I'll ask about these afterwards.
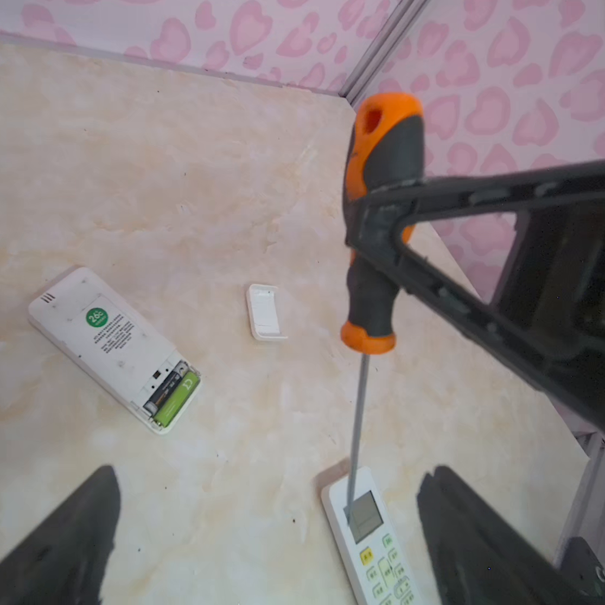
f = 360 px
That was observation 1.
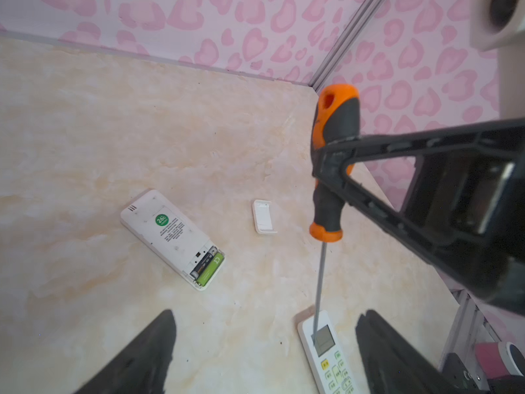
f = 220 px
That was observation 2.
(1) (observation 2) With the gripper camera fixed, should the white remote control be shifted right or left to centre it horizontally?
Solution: right
